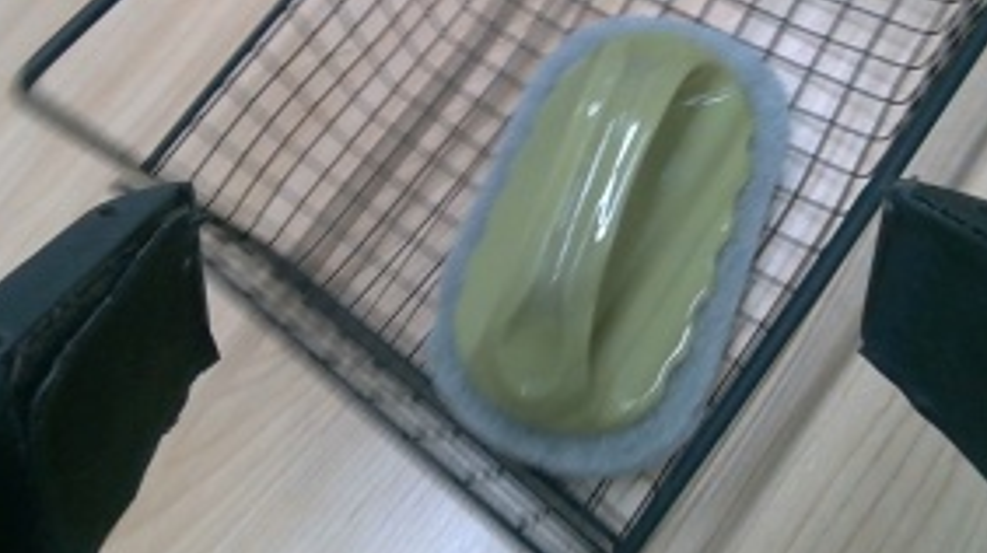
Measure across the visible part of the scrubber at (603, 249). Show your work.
Physical size ~ 13.2 cm
Opposite edges: (536, 463), (675, 23)
Size in pixels = sqrt((675 - 536)**2 + (463 - 23)**2) = 461 px
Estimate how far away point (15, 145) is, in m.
0.320
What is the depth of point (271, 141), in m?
0.277
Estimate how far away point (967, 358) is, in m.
0.078
